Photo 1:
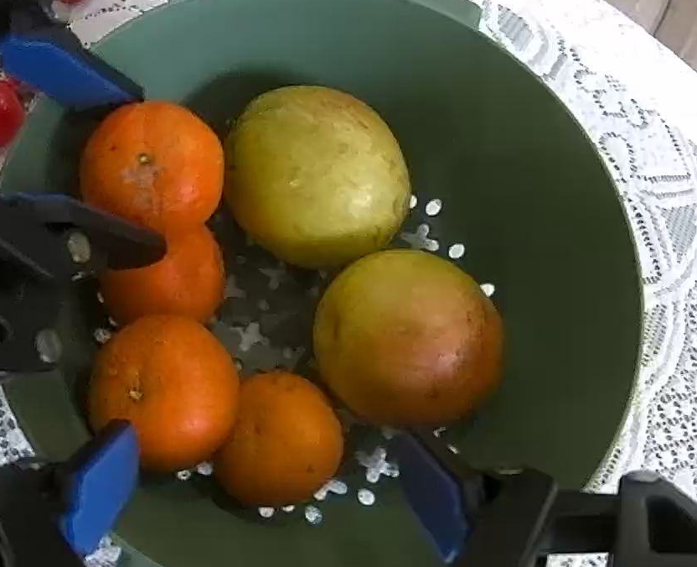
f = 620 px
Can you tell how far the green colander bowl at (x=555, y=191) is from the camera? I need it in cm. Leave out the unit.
21.3

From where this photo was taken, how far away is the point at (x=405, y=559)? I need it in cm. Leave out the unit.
16.2

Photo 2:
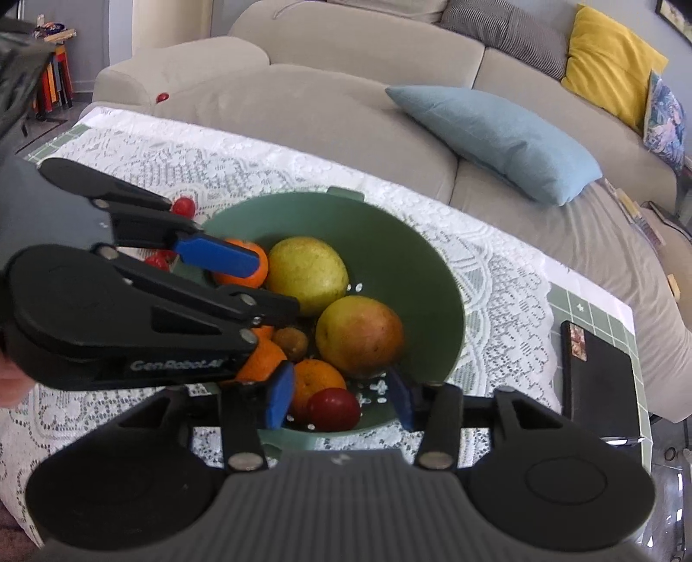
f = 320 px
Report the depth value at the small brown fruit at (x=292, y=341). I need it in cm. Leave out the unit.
22.2

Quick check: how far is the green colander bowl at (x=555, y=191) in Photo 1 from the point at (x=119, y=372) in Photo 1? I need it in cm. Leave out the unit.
15.6

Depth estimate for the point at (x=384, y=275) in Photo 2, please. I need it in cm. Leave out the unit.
27.8

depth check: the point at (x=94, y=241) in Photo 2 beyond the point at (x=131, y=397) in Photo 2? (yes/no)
no

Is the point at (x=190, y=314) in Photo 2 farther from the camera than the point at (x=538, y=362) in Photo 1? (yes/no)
no

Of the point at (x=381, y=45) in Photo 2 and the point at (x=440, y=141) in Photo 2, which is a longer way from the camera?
point at (x=381, y=45) in Photo 2

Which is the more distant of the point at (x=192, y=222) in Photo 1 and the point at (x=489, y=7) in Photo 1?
point at (x=489, y=7) in Photo 1

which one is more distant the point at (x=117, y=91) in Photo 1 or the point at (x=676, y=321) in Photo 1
point at (x=676, y=321) in Photo 1

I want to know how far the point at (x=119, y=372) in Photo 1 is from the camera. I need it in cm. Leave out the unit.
17.1

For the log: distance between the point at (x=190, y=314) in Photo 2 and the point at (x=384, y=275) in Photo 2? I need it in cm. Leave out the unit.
20.2

